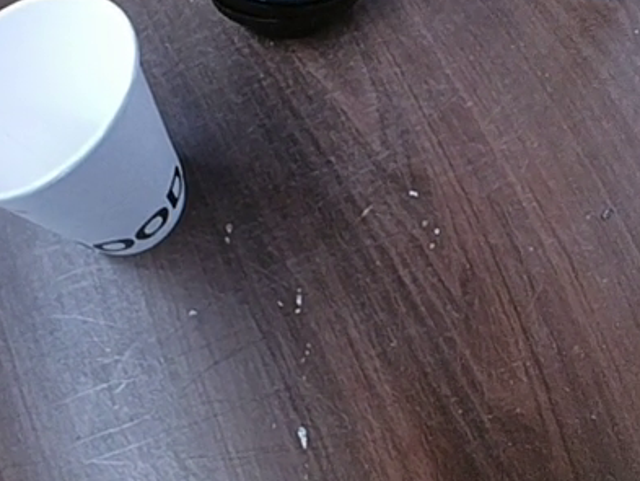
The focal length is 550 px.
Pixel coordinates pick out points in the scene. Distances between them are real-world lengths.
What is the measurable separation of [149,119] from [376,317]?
0.427ft

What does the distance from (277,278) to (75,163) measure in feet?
0.395

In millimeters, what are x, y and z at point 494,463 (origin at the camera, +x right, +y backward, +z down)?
(80, -225, 97)

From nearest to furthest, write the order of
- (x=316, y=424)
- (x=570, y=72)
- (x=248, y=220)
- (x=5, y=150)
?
(x=5, y=150) → (x=316, y=424) → (x=248, y=220) → (x=570, y=72)

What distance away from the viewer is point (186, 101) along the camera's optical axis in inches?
11.35

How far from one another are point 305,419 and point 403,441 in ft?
0.145

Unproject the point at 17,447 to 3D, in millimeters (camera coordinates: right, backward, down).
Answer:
(-149, -233, 103)

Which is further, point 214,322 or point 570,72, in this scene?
point 570,72

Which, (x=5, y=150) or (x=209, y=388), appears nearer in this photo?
(x=5, y=150)

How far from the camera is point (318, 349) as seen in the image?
0.244m

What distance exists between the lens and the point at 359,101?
0.928 feet

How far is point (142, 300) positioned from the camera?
0.254 metres

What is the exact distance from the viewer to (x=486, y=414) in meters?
0.232

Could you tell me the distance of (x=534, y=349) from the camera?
24.0cm

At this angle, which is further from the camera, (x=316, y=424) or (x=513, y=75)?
(x=513, y=75)

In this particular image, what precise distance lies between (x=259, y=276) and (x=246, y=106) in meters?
0.093

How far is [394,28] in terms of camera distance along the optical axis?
297 millimetres

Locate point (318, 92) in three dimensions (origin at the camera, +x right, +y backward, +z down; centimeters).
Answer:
(0.0, -28.6, -7.8)

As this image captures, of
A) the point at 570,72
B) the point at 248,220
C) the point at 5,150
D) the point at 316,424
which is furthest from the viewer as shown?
the point at 570,72

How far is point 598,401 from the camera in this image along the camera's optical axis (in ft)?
0.755

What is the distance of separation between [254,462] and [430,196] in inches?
5.84

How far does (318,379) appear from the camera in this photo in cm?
24.0

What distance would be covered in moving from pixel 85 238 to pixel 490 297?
183 millimetres
